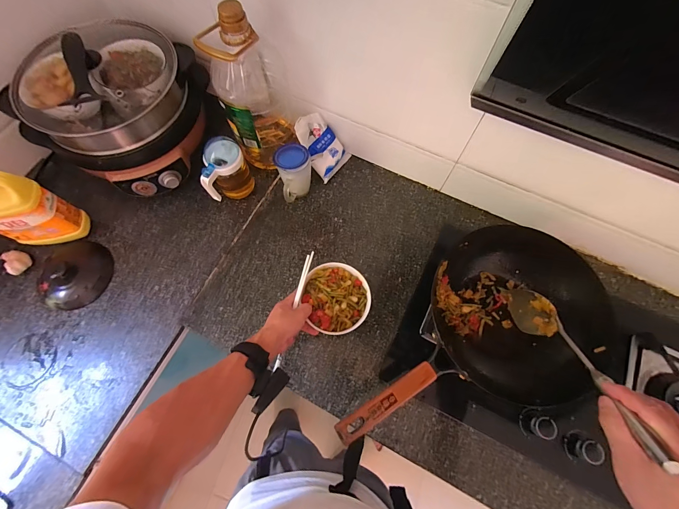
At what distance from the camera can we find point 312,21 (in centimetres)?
59.2

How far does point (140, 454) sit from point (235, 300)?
0.39 metres

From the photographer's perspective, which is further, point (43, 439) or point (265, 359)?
point (43, 439)

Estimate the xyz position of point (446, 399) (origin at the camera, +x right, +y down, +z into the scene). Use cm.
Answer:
(31.3, 42.5, 87.7)

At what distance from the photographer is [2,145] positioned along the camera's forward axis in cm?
74.2

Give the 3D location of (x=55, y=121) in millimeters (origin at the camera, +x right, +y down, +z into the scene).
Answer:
(-612, -289, 647)

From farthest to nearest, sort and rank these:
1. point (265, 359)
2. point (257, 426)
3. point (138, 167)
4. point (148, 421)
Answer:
point (257, 426), point (138, 167), point (265, 359), point (148, 421)

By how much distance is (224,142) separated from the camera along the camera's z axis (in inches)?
26.31

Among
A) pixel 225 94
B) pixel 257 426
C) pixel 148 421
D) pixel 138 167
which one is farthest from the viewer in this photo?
pixel 257 426

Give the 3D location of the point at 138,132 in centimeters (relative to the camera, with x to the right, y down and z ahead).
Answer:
(-44.3, -27.0, 66.2)

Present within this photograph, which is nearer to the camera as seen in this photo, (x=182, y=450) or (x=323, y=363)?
(x=182, y=450)

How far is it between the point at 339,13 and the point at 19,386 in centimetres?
99.8

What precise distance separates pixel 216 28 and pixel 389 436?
0.84 m

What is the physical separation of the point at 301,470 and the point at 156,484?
10.84 inches

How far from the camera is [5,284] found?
696 mm

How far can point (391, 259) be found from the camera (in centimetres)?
73.2

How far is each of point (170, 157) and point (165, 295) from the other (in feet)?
1.07

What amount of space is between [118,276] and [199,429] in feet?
1.70

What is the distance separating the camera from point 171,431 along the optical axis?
1.102 ft

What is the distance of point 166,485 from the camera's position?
310 millimetres

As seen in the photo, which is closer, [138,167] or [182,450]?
[182,450]

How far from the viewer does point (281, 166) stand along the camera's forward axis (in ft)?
2.14

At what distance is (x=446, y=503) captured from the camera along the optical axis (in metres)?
1.23
